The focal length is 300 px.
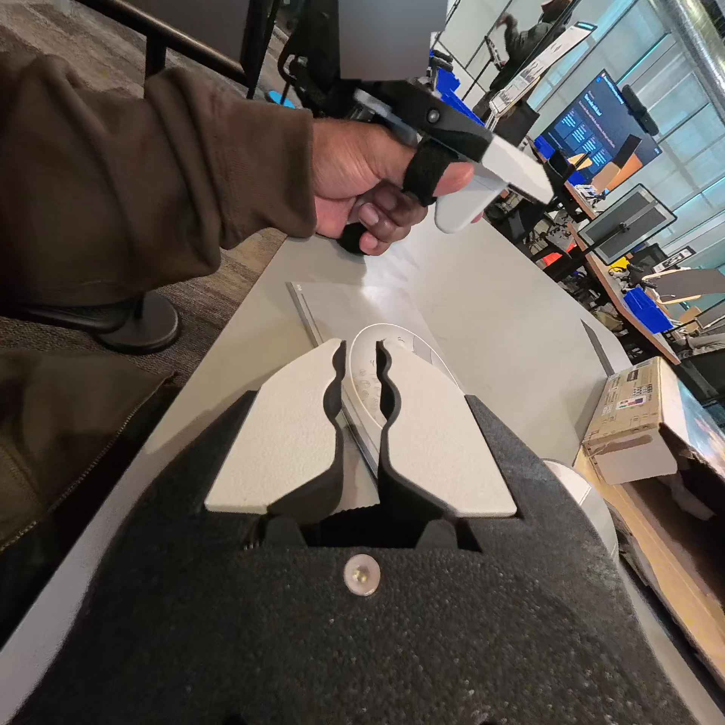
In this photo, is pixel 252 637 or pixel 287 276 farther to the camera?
pixel 287 276

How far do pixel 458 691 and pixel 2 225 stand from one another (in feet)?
0.923

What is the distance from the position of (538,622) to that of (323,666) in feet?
0.104

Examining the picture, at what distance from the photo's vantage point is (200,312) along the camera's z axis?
111.4cm

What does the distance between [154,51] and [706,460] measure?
892mm

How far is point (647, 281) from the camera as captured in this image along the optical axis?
2.292 meters

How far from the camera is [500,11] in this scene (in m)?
4.601

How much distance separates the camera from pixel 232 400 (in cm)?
15.1

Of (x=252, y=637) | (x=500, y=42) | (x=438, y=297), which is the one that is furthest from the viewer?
(x=500, y=42)

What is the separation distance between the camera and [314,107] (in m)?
0.220

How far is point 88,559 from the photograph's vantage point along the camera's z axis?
0.099m

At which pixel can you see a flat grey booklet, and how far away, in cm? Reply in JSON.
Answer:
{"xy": [353, 306], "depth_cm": 23.9}

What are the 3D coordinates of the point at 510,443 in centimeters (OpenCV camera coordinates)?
(3.9, 2.1, 8.0)

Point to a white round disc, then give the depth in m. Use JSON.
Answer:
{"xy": [367, 361], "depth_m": 0.215}

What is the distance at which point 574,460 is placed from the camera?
1.044 feet

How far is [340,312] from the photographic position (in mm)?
226

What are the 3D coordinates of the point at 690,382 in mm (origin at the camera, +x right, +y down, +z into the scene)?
(3170, 195, 2937)

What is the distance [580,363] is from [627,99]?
6.378 metres

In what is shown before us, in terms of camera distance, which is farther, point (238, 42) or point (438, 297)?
point (238, 42)
